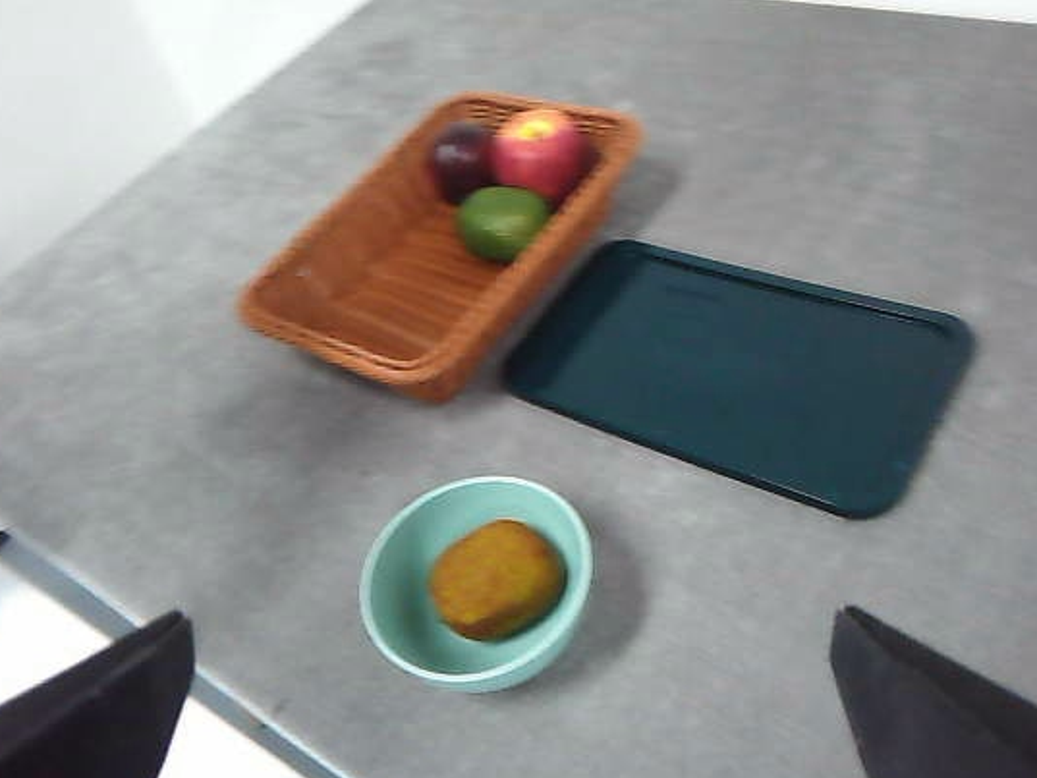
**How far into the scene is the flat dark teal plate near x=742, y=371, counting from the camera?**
559 mm

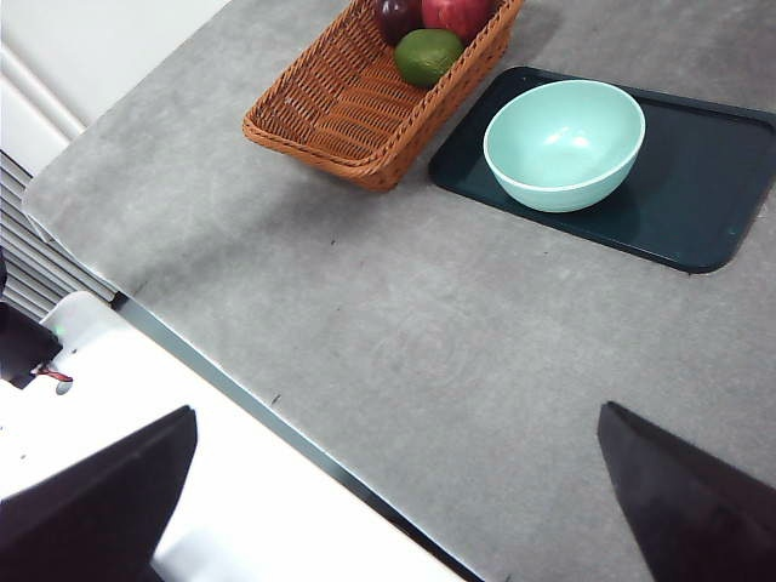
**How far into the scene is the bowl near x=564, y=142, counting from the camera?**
480 mm

